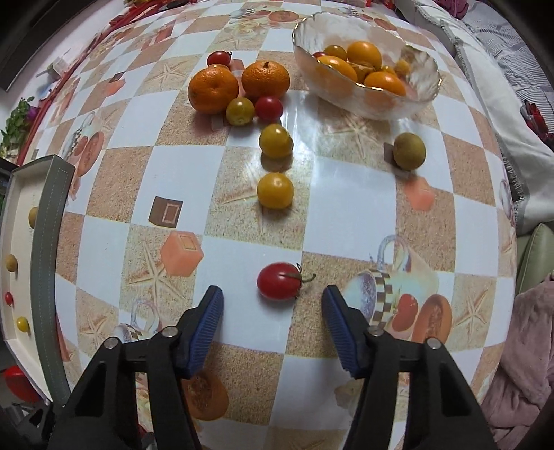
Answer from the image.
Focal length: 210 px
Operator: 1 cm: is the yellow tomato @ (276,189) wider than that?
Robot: Yes.
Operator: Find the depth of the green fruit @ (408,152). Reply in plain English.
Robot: Around 11.4 cm.
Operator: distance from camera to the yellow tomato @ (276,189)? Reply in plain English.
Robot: It's about 11.5 cm away.
